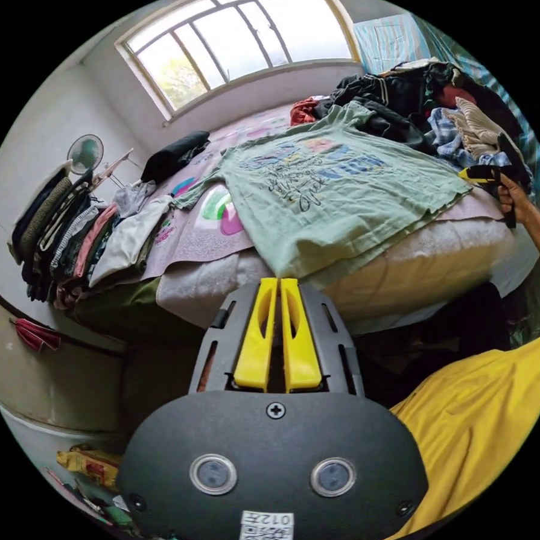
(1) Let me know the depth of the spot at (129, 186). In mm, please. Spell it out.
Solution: One thousand millimetres.
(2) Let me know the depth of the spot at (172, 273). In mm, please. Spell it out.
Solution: Three hundred ninety-one millimetres.
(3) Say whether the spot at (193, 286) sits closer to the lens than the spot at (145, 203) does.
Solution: Yes.
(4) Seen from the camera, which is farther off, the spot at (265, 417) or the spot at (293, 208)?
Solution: The spot at (293, 208).
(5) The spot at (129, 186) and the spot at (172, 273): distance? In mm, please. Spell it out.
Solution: One thousand two hundred eighty-one millimetres.
